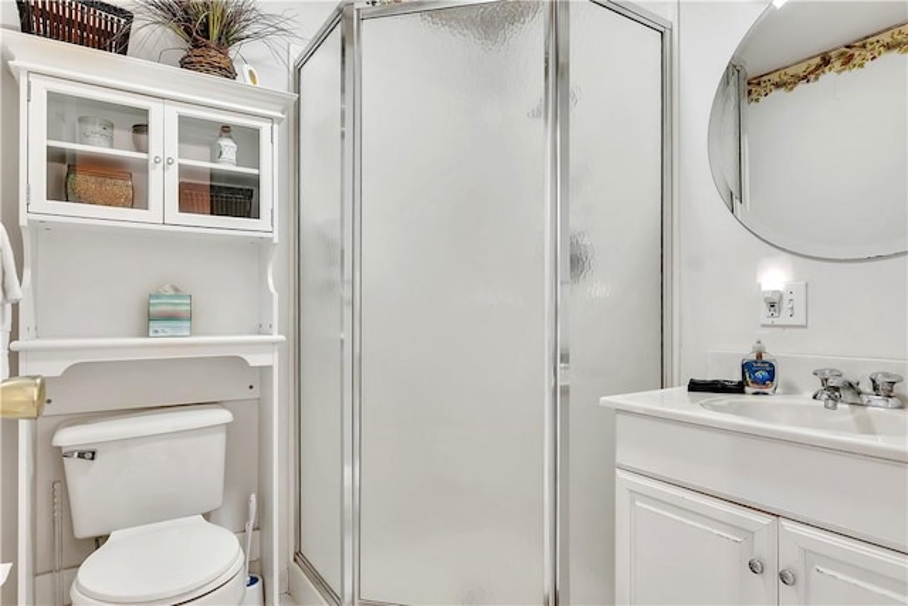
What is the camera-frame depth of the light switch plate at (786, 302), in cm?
139.1
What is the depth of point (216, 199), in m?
1.738
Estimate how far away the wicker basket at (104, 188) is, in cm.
156.3
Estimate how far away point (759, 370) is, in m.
1.384
